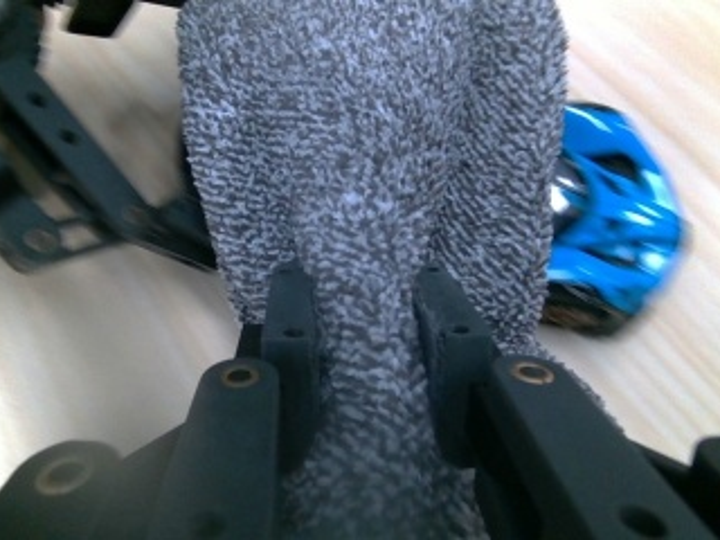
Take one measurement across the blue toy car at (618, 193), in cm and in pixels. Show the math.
Physical span ≈ 6.6 cm
Edges: (609, 333), (624, 117)
Apparent span = √((624 − 609)² + (333 − 117)²) = 217 px
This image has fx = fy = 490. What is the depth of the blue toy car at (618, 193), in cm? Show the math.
Distance = focal length × physical span ÷ apparent span = 490 × 6.6 ÷ 217 = 14.9 cm
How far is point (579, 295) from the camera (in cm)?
13.2
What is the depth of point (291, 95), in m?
0.098
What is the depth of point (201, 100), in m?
0.098
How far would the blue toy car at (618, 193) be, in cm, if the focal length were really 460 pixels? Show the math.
Distance = focal length × physical span ÷ apparent span = 460 × 6.6 ÷ 217 = 14.0 cm
